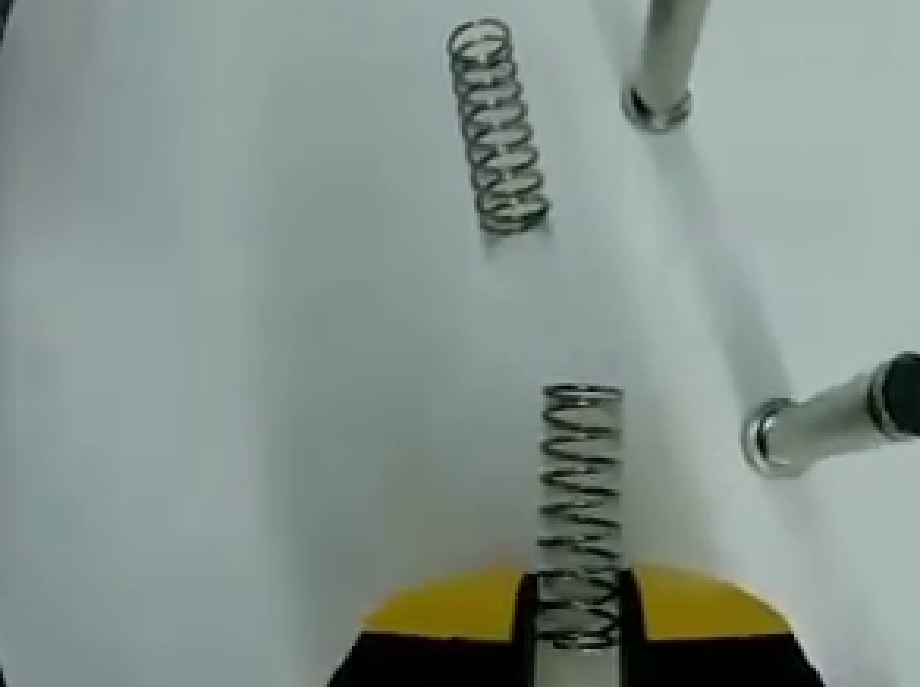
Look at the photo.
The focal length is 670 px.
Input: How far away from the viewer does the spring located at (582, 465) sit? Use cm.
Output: 13.0 centimeters
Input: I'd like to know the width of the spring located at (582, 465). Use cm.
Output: 1.6 centimeters
